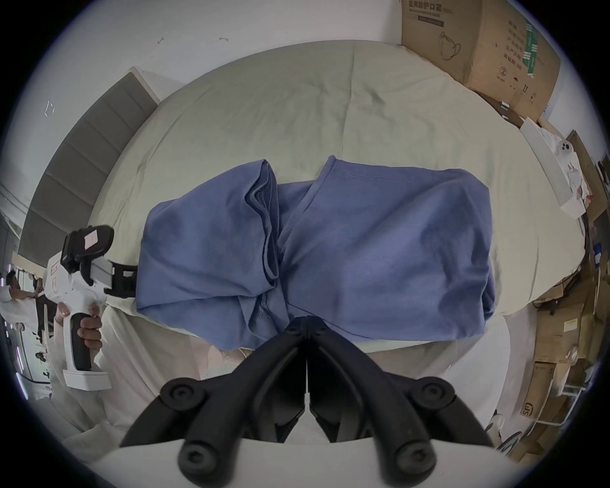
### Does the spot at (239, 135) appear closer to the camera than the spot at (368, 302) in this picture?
no

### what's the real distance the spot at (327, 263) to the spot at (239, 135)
26.0 cm

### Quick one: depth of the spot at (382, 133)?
20.9 cm

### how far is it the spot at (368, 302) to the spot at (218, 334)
14.3 cm

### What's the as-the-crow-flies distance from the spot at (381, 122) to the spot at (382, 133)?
3.1 cm

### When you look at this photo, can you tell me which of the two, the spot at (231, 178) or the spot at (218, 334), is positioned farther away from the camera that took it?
the spot at (231, 178)

